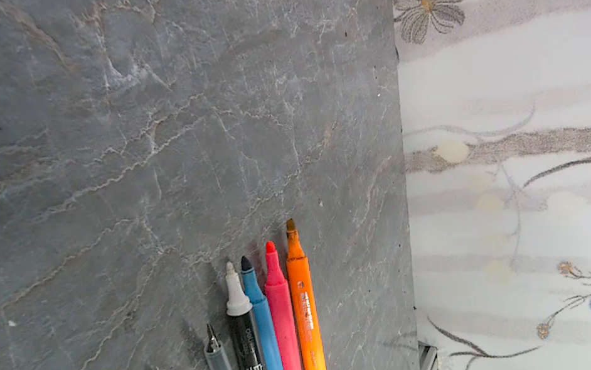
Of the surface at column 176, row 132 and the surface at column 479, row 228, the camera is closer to the surface at column 176, row 132.
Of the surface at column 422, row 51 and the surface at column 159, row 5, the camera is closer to the surface at column 159, row 5.
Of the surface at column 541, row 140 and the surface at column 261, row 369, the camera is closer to the surface at column 261, row 369.
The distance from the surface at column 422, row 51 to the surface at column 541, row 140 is 207 mm.
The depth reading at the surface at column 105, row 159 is 173 mm.
